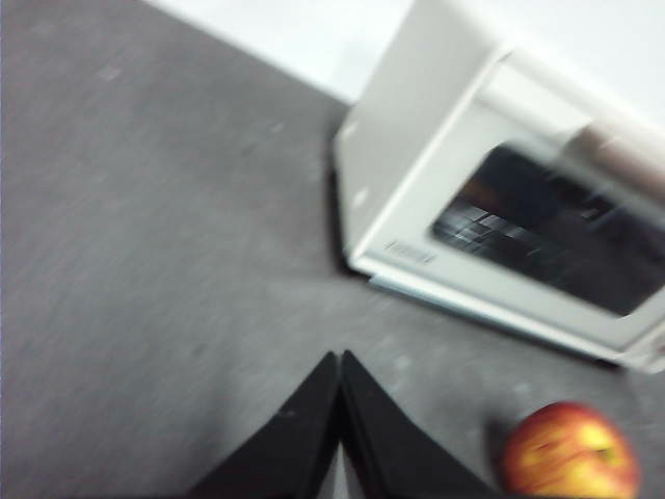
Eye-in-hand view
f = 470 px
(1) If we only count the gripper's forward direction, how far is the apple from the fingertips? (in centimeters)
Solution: Around 11.8 cm to go.
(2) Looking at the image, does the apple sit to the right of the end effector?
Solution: yes
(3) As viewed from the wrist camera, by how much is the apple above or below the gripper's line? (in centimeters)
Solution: Shift 14.1 cm down to line up.
